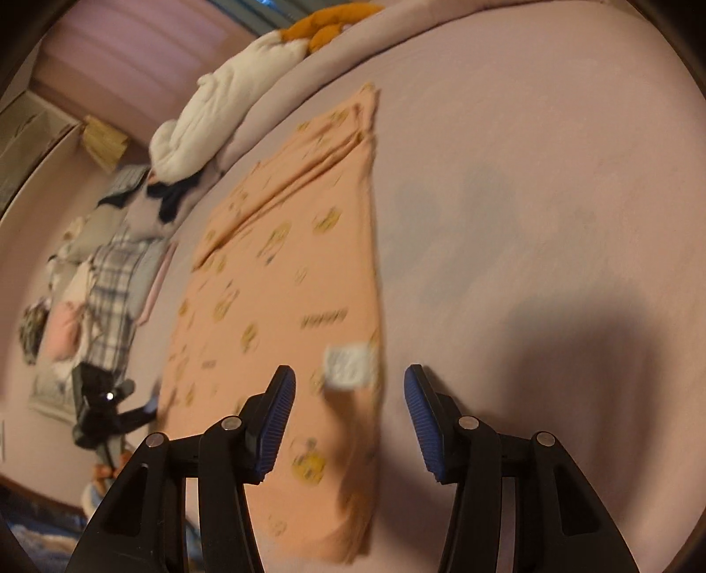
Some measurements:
### Find the depth of point (195, 116). Report lengths in centimeters. Format: JSON
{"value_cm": 48.2}

### Which is nearer in depth, point (216, 220) or point (276, 483)? Format: JSON
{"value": "point (276, 483)"}

### State how much farther from the camera point (314, 202) is than point (464, 166). Report lengths in centimeters. Format: JSON
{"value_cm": 9.0}

